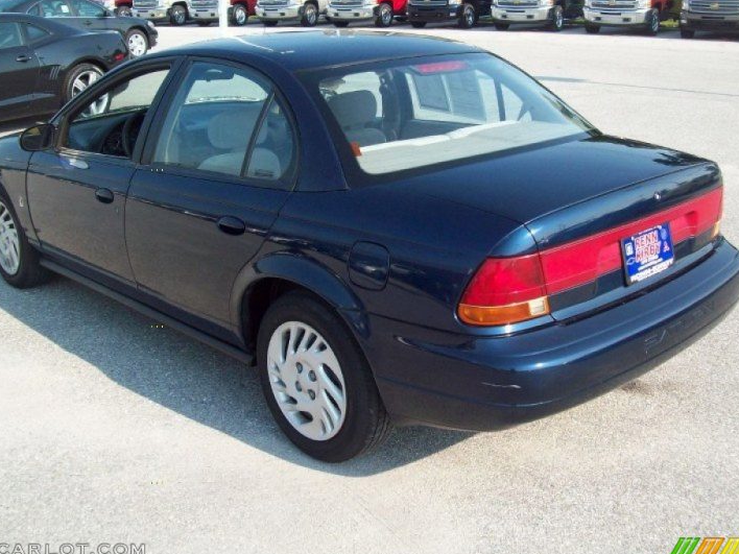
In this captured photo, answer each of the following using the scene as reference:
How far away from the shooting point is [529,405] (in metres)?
3.06

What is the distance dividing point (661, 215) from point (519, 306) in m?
0.81

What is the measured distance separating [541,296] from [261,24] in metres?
32.6

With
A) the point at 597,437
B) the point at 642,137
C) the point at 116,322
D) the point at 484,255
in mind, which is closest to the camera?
the point at 484,255

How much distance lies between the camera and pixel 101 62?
12.5 meters

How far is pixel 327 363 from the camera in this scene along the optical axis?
11.5ft

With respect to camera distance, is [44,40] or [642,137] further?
[44,40]

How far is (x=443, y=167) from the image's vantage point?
3.58 meters

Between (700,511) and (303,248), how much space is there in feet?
5.71

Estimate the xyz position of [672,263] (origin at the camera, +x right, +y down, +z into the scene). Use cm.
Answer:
(120, -5, 360)

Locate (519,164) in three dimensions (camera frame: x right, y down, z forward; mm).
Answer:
(593, -446, 3592)

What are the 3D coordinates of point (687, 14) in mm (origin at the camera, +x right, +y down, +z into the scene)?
(7844, -6493, 22432)

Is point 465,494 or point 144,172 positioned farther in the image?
point 144,172

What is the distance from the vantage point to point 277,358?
3759 millimetres

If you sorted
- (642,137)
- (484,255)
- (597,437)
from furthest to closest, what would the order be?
(642,137) > (597,437) > (484,255)

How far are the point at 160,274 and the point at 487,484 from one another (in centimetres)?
185

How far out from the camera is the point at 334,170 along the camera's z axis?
351cm

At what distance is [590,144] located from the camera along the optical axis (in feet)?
13.0

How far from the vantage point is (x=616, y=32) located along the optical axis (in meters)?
25.9

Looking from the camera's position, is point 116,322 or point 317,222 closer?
point 317,222

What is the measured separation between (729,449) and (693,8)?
21.0 meters

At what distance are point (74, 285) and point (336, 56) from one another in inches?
109

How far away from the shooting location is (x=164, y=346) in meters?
4.87
